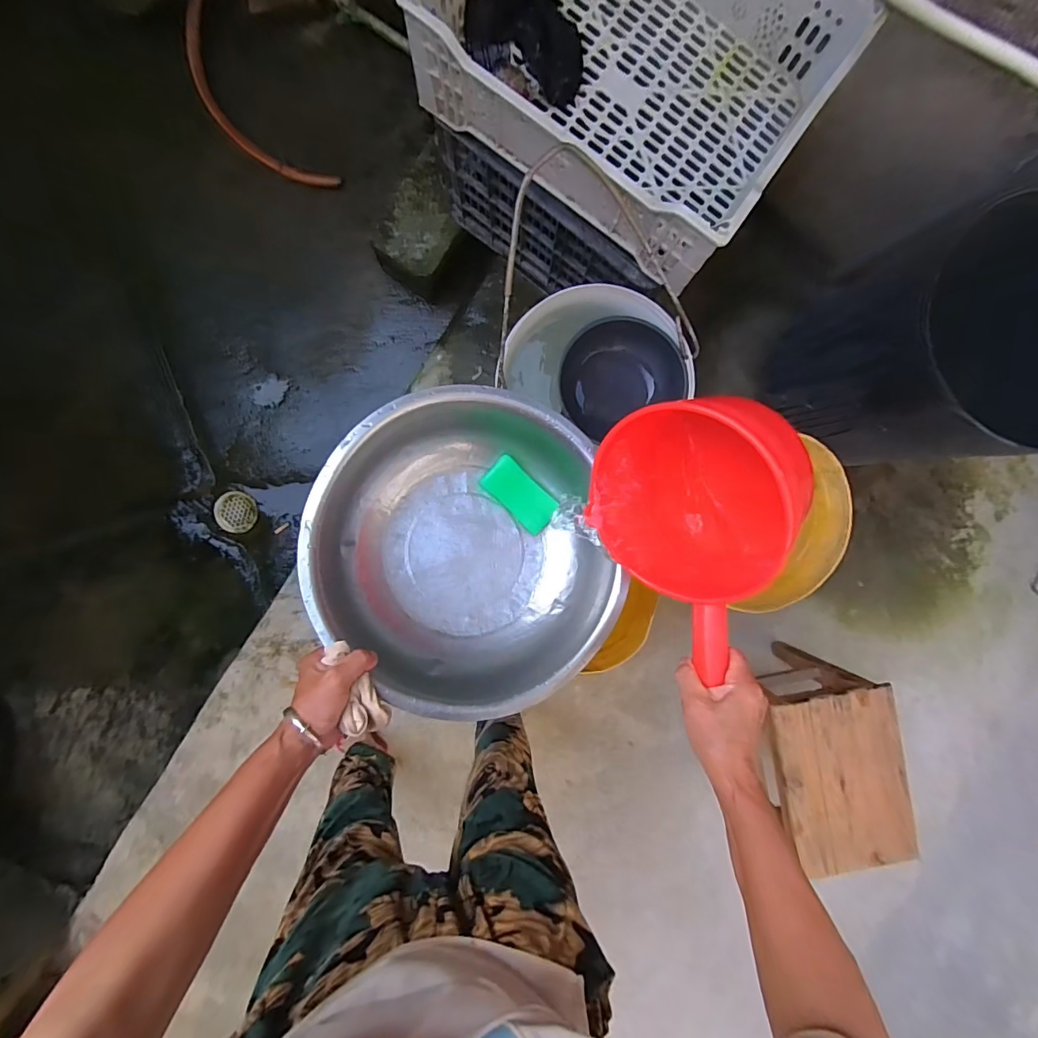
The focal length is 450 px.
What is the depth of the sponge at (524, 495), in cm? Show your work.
Edge pixels: (490, 467), (549, 524)
Actual size ≈ 11.1 cm
Size in pixels = √((549 − 490)² + (524 − 467)²) = 82 px
Distance from the camera = focal length × actual size ÷ size in pixels = 450 × 11.1 ÷ 82 = 60.9 cm
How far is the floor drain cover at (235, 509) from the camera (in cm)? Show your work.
Edge pixels: (212, 512), (259, 512)
Actual size ≈ 12.7 cm
Size in pixels = 259 − 212 = 47 px
Distance from the camera = focal length × actual size ÷ size in pixels = 450 × 12.7 ÷ 47 = 121.6 cm
